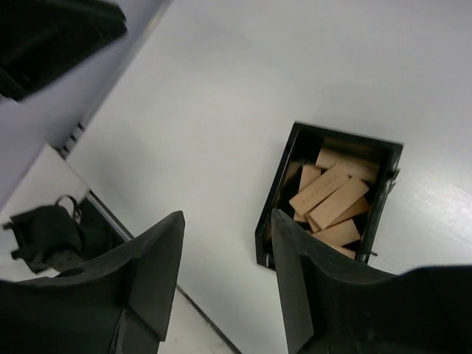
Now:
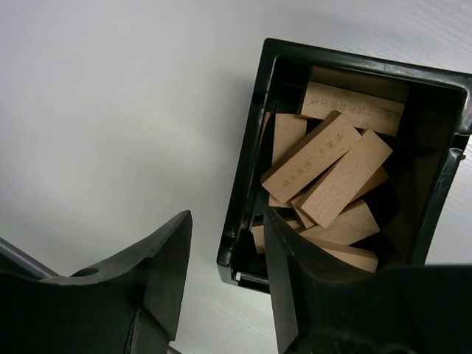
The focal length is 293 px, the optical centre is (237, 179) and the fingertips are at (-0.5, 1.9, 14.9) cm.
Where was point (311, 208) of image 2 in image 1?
[318, 219]
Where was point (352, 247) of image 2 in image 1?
[343, 247]
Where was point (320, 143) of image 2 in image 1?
[323, 180]
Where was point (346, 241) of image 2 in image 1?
[339, 243]
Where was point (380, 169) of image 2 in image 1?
[363, 201]
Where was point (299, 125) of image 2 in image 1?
[316, 172]
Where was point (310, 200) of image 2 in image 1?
[317, 214]
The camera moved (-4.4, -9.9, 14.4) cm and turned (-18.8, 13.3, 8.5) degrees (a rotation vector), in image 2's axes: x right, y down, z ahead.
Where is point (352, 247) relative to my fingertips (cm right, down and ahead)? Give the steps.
Same point in image 1: (343, 247)
Lens distortion: small
Corrected for the turn = (343, 247) rotated by (18.8, -13.3, -8.5) degrees = (271, 138)
Parallax in y = 138 - 247 = -109 px
Pixels from centre = 138 - 179 = -41 px
Depth = (focal length * move down - pixels from centre * move ahead) / parallax = (293 * (-9.9) - (-41) * 14.4) / (-109) = (-2900.7 - (-590.4)) / (-109) = -2310.3 / (-109) = 21.2 cm
Right of the camera = (x - centre x) * depth / focal length = (352 - 237) * 21.2 / 293 = 8.3 cm
Down from the camera = (y - centre y) * depth / focal length = (247 - 179) * 21.2 / 293 = 4.9 cm
Offset = (right, down, depth) - fingertips = (8.3, 4.9, 21.2) - (-0.5, 1.9, 14.9) = (8.8, 3.0, 6.3) cm
Between the fingers? no
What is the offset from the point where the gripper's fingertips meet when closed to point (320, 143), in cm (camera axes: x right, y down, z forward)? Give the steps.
Same point in image 1: (323, 180)
Lens distortion: small
Corrected for the turn = (323, 180) rotated by (18.8, -13.3, -8.5) degrees = (247, 74)
Parallax in x = 247 - 320 = -73 px
Pixels from centre = 247 - 237 = 10 px
Depth = (focal length * move right - pixels from centre * move ahead) / parallax = (293 * (-4.4) - 10 * 14.4) / (-73) = (-1289.2 - 144) / (-73) = -1433.2 / (-73) = 19.6 cm
Right of the camera = (x - centre x) * depth / focal length = (320 - 237) * 19.6 / 293 = 5.6 cm
Down from the camera = (y - centre y) * depth / focal length = (143 - 179) * 19.6 / 293 = -2.4 cm
Offset = (right, down, depth) - fingertips = (5.6, -2.4, 19.6) - (-0.5, 1.9, 14.9) = (6.1, -4.3, 4.7) cm
Between the fingers? no
